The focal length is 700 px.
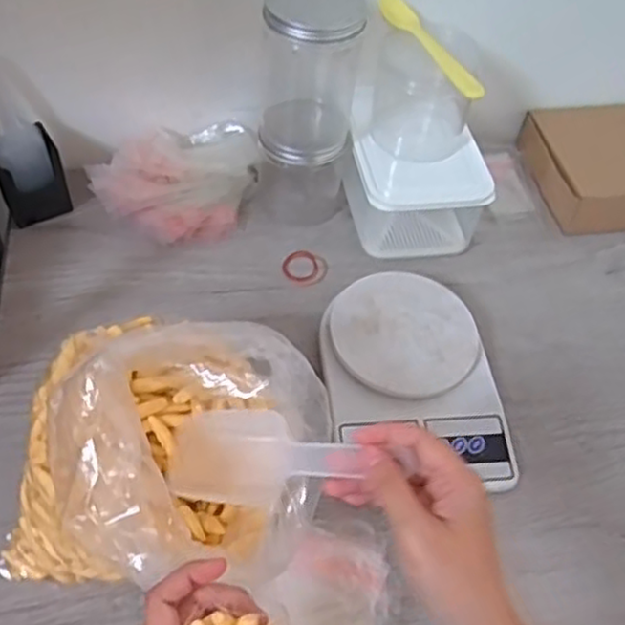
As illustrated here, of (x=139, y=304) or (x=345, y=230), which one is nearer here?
(x=139, y=304)

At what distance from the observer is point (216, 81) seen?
0.72 metres

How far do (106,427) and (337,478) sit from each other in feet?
0.44

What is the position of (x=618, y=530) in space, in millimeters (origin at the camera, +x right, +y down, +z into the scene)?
(247, 176, 570)

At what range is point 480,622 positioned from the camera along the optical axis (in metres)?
0.34

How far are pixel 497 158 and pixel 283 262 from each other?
0.982ft

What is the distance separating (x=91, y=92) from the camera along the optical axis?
2.365ft

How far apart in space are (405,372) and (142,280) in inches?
10.83

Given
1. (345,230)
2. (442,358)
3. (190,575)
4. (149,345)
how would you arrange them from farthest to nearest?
(345,230)
(442,358)
(149,345)
(190,575)

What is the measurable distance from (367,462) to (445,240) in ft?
1.37

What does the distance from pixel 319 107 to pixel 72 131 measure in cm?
26.7

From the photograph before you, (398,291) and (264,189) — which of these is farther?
(264,189)

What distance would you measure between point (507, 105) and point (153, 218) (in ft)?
1.44

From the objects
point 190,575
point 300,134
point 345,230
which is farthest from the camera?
point 345,230

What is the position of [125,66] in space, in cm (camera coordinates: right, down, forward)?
(-19.4, -25.5, 71.2)

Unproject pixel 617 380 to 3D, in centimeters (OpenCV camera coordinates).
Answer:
(28.8, 6.4, 65.9)

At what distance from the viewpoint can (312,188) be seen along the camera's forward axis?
0.79 meters

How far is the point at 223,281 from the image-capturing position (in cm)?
69.9

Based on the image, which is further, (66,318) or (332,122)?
(332,122)

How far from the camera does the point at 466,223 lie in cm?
76.2

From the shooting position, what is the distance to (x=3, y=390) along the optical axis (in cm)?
60.5

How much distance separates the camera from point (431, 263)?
735 mm

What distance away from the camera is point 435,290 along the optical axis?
0.67m
